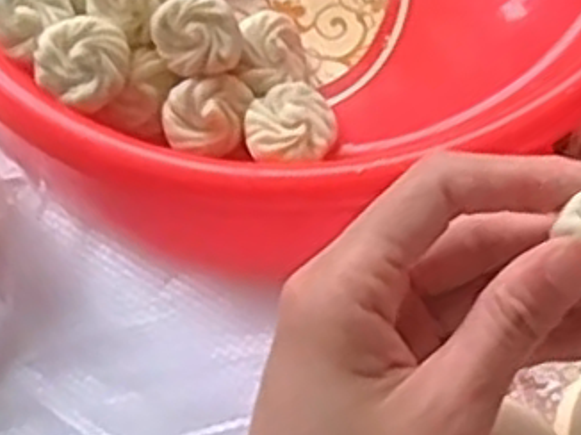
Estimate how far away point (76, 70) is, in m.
0.344
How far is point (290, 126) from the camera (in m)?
0.353
